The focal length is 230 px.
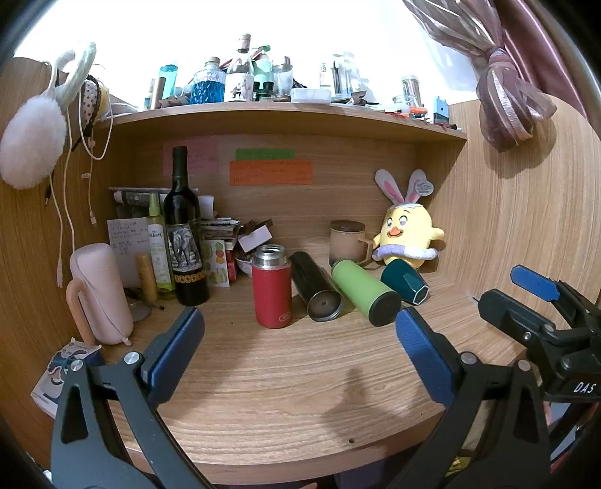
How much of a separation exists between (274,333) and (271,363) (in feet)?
0.22

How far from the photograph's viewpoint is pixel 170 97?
28.4cm

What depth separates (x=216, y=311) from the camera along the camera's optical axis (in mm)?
391

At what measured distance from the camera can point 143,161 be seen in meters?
0.46

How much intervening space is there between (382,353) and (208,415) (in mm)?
245

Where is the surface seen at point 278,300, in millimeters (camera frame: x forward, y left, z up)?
(338, 33, -85)

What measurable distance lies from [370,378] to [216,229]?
383 millimetres

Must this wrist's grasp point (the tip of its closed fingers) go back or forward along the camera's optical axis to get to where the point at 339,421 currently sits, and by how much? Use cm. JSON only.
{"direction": "forward", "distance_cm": 5.9}

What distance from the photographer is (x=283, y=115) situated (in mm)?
350

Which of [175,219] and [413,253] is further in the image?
[413,253]

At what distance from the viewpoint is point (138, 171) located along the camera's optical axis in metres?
0.46

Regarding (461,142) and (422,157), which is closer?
(461,142)

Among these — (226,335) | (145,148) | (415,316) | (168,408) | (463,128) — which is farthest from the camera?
(145,148)

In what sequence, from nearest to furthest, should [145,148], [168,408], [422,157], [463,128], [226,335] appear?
[168,408], [226,335], [463,128], [145,148], [422,157]

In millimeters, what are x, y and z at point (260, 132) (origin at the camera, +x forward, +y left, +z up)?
(487, 94, 259)

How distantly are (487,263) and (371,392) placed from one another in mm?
378

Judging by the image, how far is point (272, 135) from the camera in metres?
0.52

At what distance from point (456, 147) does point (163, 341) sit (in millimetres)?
621

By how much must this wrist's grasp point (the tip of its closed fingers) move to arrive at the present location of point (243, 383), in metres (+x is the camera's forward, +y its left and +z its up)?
(0.109, 0.070, -0.136)

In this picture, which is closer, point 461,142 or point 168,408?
point 168,408

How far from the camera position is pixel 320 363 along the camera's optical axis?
0.28 m

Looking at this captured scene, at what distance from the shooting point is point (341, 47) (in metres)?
0.48

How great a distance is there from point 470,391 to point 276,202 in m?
0.56

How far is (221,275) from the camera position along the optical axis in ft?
1.57

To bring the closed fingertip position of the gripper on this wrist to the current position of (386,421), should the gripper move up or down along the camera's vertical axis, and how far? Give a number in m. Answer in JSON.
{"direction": "down", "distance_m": 0.155}

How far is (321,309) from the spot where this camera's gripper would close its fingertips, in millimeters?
260

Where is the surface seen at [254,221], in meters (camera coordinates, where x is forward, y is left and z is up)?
(0.530, 0.108, 0.052)
